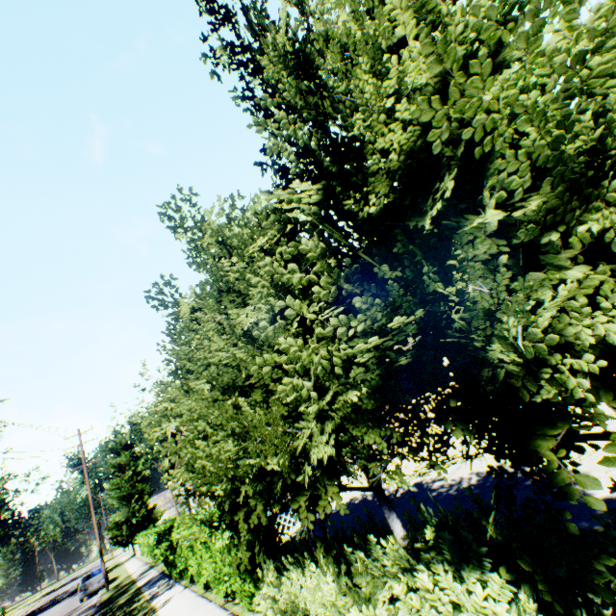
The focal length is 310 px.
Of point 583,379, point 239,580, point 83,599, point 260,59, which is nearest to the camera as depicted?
point 583,379

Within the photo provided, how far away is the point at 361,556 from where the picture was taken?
3988mm

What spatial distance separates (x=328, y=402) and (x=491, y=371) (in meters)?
2.32

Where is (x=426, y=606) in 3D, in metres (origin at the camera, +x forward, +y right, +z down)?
(3.03, 1.17, 2.94)

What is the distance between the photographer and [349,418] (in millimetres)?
2410

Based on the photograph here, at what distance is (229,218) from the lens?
543 centimetres

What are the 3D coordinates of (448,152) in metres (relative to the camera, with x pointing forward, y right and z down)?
(2.04, 0.93, -1.03)

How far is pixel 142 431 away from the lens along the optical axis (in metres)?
68.7

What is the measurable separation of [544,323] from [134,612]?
18.4 meters

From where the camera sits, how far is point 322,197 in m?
2.65

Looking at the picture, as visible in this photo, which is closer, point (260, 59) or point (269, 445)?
point (260, 59)

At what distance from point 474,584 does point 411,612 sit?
83 cm

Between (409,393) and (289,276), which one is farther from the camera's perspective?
(409,393)

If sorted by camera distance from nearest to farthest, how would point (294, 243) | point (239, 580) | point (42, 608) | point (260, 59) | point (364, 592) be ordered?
point (260, 59)
point (294, 243)
point (364, 592)
point (239, 580)
point (42, 608)

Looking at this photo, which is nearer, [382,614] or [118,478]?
[382,614]

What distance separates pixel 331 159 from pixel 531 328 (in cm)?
219

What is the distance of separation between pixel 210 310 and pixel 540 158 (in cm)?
464

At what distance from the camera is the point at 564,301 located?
1.73 metres

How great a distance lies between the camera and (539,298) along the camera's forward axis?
1757 mm

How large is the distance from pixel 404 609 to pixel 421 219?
390cm

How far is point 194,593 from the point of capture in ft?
35.7

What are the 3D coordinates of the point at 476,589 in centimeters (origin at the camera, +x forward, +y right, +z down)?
(280, 154, 256)

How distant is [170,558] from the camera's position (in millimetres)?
14562
